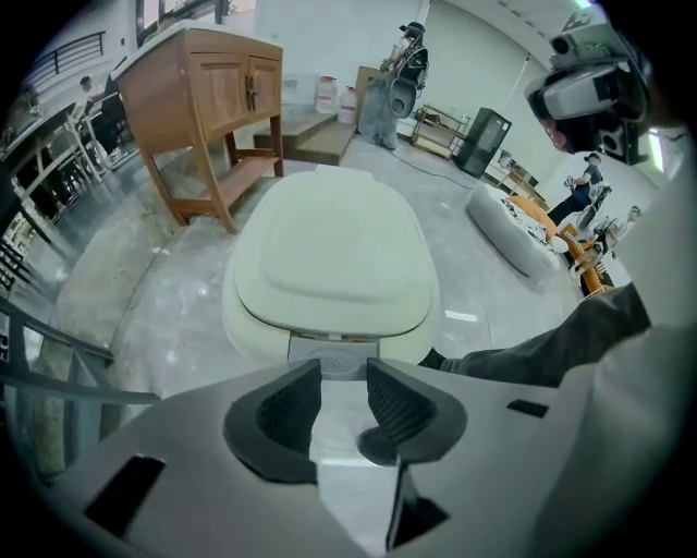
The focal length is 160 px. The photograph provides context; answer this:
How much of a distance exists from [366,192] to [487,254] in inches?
43.83

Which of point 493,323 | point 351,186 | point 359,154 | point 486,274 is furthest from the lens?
point 359,154

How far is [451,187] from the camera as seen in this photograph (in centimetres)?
134.0

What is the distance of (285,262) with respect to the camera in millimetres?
141

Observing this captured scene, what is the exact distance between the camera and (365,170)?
1.160 metres

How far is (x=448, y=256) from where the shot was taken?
77.4cm

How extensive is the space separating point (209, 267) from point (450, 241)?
1208 mm

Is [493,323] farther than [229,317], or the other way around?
[493,323]

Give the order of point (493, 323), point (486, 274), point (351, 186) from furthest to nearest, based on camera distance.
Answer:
point (486, 274)
point (493, 323)
point (351, 186)

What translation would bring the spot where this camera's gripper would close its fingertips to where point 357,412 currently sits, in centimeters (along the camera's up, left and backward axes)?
(-32.2, -2.9, -27.8)

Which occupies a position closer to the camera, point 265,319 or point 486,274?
point 265,319

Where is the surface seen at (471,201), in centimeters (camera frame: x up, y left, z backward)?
(64.0, -102.1, -105.4)

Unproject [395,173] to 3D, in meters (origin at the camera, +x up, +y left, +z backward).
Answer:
(0.916, -0.441, -1.231)

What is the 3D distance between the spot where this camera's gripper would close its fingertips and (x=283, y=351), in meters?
0.056

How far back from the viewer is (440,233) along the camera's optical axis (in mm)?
870

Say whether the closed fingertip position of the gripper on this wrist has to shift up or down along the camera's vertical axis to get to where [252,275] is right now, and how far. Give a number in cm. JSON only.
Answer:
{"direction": "up", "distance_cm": 5.8}

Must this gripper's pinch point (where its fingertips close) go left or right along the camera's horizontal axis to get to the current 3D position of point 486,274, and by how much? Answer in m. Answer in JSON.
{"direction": "right", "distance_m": 0.798}

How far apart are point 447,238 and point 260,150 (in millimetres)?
1244

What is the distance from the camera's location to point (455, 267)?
2.434 ft

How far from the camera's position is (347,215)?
182mm

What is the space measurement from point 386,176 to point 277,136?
848 millimetres

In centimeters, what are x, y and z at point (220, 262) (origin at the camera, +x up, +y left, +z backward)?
(7.2, 49.9, -56.5)

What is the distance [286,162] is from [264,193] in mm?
475

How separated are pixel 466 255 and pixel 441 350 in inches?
23.86

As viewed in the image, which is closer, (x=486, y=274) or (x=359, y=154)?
(x=486, y=274)

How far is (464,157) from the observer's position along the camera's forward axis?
1855 mm

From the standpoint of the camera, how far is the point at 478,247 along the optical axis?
34.51 inches
